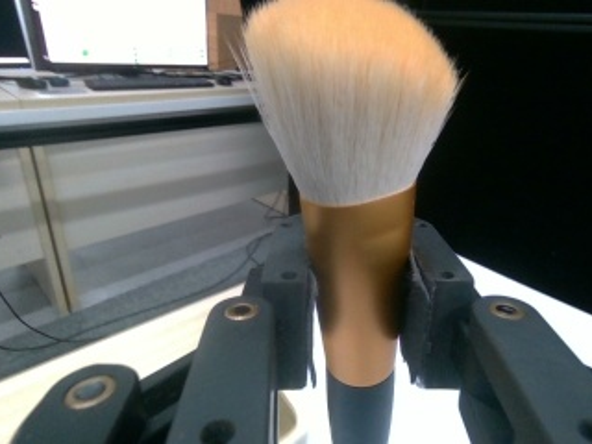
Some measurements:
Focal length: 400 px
Pixel (204, 80) and the brush near (352, 185): which one is nearer to the camera? Use a full sentence. Between the brush near (352, 185) and pixel (204, 80), the nearer to the camera turns out to be the brush near (352, 185).
the camera and pixel (26, 202) more than 0.8m apart? (Y/N) Y.
For pixel (204, 389) and pixel (43, 148), which is farther from the camera? Use a full sentence. Of pixel (204, 389) and pixel (43, 148), the one sitting further away is pixel (43, 148).
Say the depth of pixel (4, 391). Use a full sentence. The estimated depth of pixel (4, 391) from the camera is 0.360m.
Tell me: pixel (208, 198) or pixel (552, 158), which is nearer the camera? Use a full sentence. Looking at pixel (208, 198) and pixel (552, 158), the camera sits closer to pixel (552, 158).
What's the distance between pixel (204, 80) and the brush near (352, 185)? Use a full sentence. Between pixel (204, 80) and the brush near (352, 185), the distance is 1.641m.
